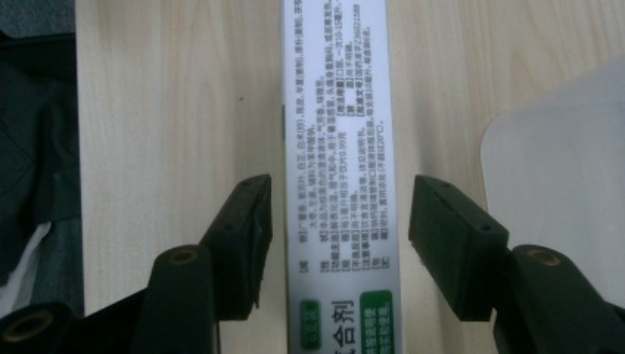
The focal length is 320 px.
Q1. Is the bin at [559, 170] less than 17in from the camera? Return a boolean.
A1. True

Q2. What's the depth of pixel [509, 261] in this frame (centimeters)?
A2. 6.6cm

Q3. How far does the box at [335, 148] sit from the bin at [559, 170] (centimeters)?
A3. 17.4cm

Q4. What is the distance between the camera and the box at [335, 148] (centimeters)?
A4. 7.6cm

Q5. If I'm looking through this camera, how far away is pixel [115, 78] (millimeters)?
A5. 168mm

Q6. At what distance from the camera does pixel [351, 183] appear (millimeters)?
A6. 76mm

